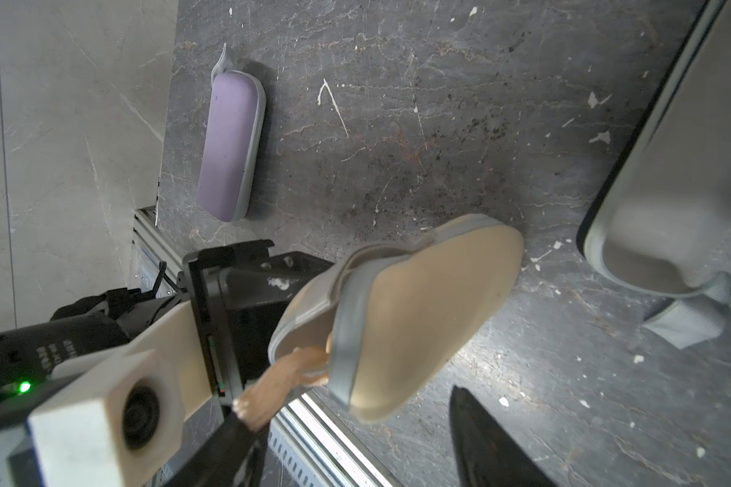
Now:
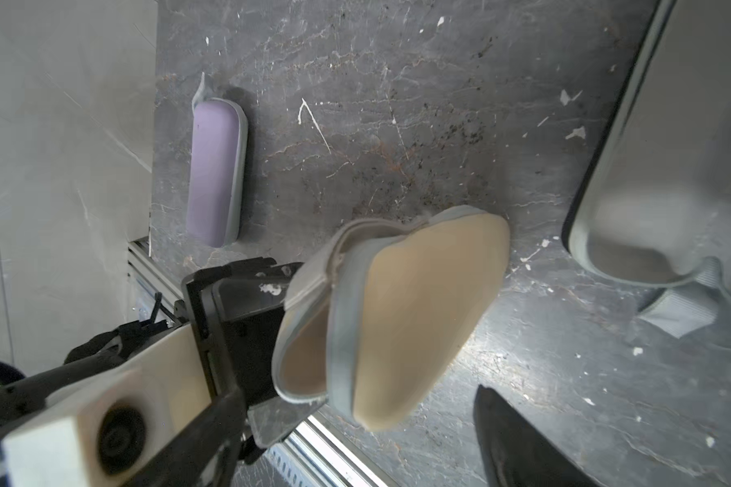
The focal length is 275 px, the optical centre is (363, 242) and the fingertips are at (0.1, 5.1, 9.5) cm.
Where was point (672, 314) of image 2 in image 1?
[678, 325]
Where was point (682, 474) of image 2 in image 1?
[668, 481]
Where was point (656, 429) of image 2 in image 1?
[648, 436]
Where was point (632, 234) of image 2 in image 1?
[647, 243]
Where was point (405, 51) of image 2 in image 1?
[434, 39]
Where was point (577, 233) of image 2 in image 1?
[593, 237]
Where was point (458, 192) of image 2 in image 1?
[475, 187]
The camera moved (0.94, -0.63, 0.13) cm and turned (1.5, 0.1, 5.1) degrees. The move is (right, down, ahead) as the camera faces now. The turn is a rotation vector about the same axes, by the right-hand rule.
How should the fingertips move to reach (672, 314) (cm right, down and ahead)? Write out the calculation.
In image 1: (678, 325)
Lens distortion: small, but non-square pixels can throw off triangulation
Estimated depth: about 17.3 cm
Right of the camera: about 19.5 cm
Down from the camera: about 4.2 cm
From the fingertips = (right, down, depth) - fingertips = (19.5, 4.2, 17.3) - (0.1, 5.1, 9.5) = (19.4, -0.9, 7.8) cm
Between the fingers? no
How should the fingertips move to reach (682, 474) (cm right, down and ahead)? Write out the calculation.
In image 1: (668, 481)
Lens distortion: small, but non-square pixels can throw off triangulation
Estimated depth: about 18.3 cm
Right of the camera: about 21.2 cm
Down from the camera: about 14.4 cm
From the fingertips = (right, down, depth) - fingertips = (21.2, 14.4, 18.3) - (0.1, 5.1, 9.5) = (21.1, 9.3, 8.8) cm
Between the fingers? no
